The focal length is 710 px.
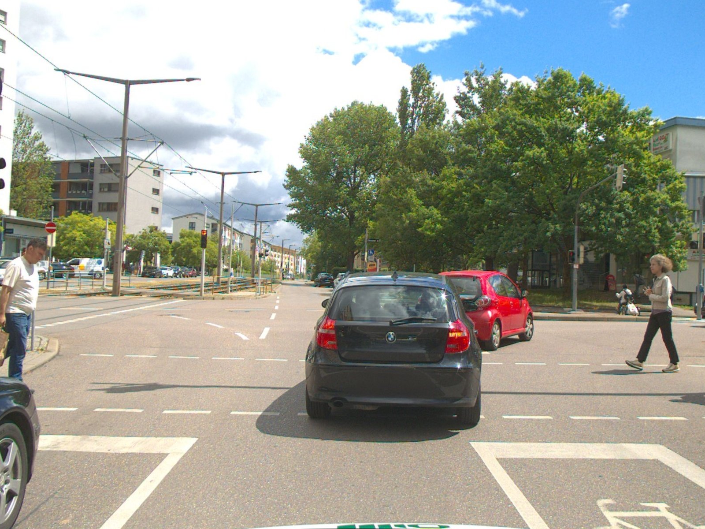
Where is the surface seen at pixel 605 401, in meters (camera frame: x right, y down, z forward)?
(2.89, 1.50, 8.13)

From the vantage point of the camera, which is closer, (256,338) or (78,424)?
(78,424)

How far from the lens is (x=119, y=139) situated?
3313 centimetres

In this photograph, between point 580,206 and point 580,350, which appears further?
point 580,206

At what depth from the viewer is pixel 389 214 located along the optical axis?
51.7 meters

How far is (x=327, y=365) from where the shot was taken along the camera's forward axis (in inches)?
251

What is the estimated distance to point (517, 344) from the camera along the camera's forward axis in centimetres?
1443

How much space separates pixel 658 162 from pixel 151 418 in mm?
37727

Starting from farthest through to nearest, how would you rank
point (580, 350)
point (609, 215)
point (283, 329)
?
point (609, 215)
point (283, 329)
point (580, 350)

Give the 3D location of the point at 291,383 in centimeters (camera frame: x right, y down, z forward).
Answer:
(-78, 147, 921)

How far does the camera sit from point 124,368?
398 inches

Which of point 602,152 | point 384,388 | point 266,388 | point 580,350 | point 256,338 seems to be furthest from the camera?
point 602,152

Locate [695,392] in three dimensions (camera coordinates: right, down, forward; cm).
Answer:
(424, 151, 879)

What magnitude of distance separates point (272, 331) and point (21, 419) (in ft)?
40.2

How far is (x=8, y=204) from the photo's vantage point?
72948 millimetres

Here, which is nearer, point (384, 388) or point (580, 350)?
point (384, 388)

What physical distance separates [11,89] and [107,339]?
571 cm

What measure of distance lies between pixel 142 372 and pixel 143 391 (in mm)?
1492

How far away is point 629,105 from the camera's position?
35.5 metres

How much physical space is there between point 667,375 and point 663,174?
31.5m

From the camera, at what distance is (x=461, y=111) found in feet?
173

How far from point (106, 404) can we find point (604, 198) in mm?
31507

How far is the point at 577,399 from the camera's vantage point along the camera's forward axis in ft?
27.3
